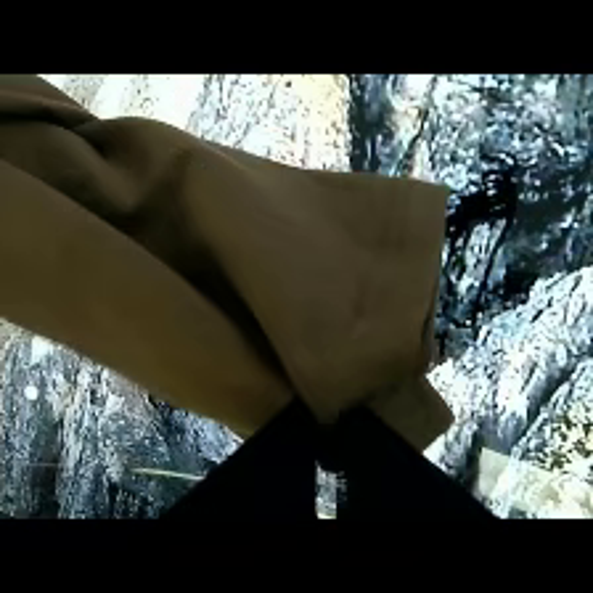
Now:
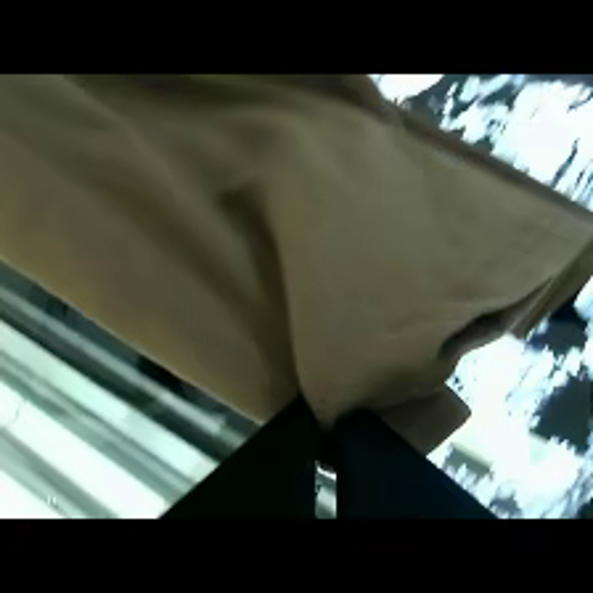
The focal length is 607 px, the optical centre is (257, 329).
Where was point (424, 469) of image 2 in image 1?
on the gripper
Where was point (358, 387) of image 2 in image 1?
moved
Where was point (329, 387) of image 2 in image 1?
moved
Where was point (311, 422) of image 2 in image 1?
on the gripper
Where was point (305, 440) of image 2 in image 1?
on the gripper
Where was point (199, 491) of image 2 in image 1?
on the gripper
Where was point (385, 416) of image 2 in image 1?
on the gripper
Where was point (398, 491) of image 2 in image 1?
on the gripper
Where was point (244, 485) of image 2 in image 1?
on the gripper
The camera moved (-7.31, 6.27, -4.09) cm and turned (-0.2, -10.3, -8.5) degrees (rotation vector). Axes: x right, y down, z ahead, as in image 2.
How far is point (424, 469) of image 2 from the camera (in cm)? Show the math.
Match in image 1: it moves with the camera, so can't triangulate
Depth by eye ≈ 11.4 cm
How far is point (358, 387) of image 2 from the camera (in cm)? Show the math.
Match in image 1: it moved, so can't triangulate
Depth by eye ≈ 15.1 cm
